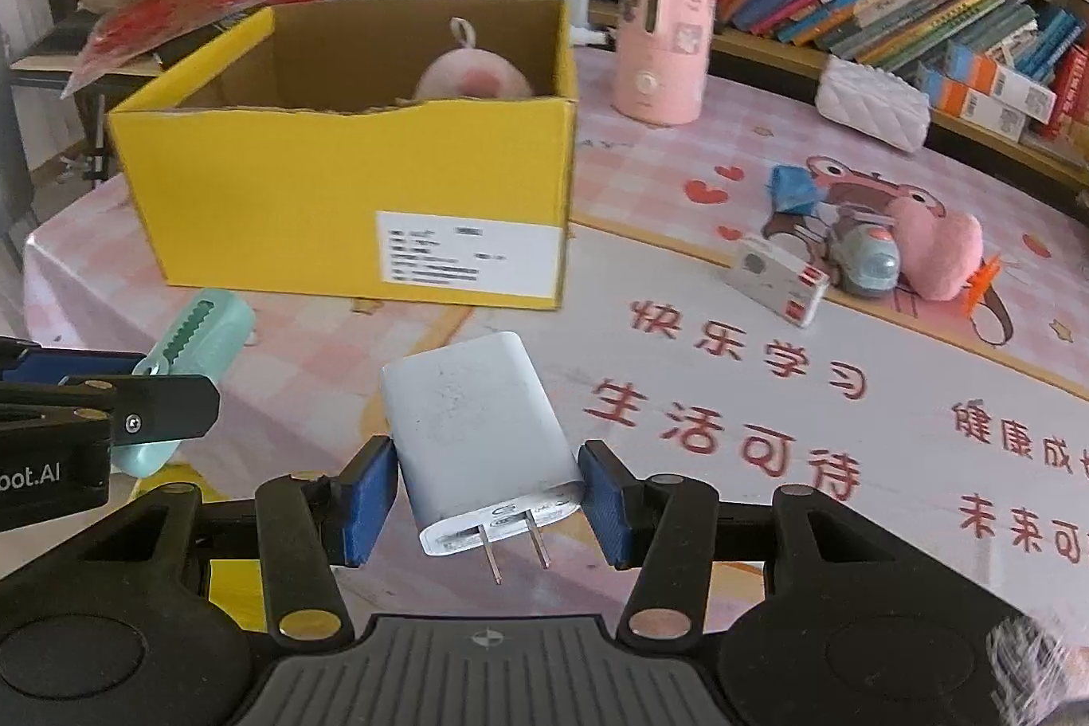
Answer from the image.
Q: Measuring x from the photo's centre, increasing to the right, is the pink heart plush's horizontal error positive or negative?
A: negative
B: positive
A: B
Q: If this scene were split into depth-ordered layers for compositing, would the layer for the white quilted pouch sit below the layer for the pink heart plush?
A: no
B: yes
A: B
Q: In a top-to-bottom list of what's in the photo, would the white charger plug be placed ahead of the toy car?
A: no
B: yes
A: A
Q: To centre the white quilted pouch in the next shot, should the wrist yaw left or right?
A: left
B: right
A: B
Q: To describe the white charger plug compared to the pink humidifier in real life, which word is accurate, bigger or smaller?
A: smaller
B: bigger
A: A
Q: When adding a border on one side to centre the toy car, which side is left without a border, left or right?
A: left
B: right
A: A
